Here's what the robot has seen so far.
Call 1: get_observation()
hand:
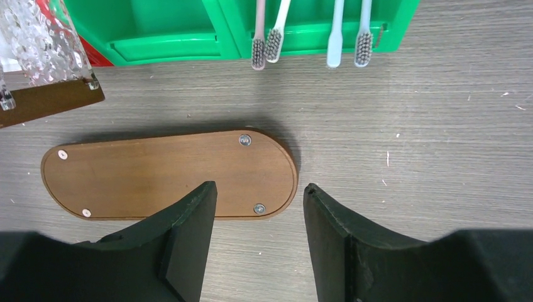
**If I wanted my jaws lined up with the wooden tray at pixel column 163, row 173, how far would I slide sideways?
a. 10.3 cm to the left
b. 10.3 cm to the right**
a

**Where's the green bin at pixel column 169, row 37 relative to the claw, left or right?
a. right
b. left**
b

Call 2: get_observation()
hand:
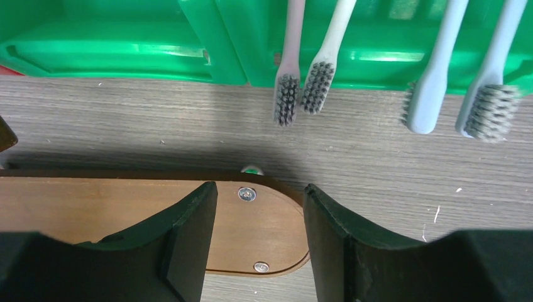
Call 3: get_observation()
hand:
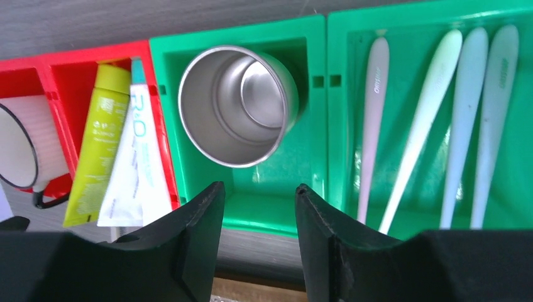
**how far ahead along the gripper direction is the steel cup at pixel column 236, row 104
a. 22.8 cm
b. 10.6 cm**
b

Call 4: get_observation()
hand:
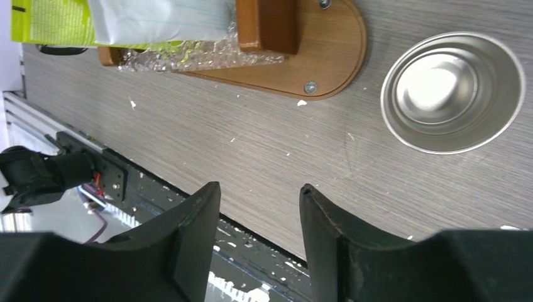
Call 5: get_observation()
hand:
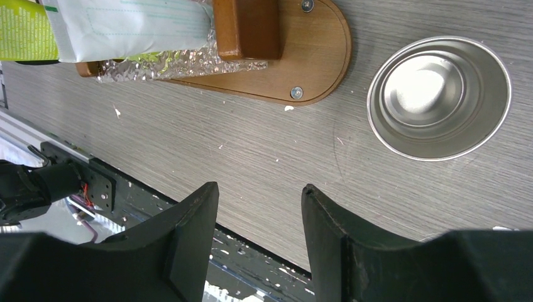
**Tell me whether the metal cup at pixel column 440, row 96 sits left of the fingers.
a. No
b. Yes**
a

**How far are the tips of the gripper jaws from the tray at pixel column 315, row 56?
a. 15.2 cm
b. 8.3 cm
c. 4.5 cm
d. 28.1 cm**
a

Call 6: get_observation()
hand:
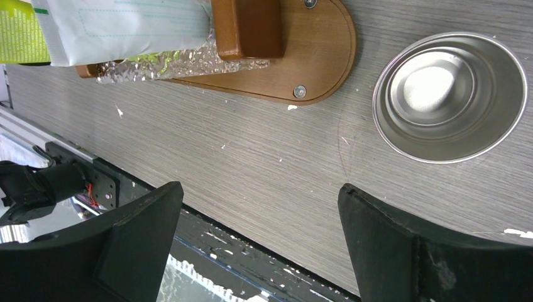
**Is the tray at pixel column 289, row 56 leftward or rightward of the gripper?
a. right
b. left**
a

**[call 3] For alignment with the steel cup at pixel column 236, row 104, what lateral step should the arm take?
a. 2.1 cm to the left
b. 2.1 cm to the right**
a

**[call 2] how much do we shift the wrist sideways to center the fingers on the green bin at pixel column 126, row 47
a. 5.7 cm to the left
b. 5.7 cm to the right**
a

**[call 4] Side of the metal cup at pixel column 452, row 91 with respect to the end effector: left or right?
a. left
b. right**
b

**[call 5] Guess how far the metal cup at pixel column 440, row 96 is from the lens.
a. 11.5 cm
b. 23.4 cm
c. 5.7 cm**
b

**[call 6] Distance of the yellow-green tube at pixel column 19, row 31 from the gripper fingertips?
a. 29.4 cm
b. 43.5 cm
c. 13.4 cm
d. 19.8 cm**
d

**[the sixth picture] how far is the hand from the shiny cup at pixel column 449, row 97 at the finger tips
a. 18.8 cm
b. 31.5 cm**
a

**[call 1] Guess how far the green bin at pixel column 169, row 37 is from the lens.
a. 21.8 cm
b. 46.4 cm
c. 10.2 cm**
a

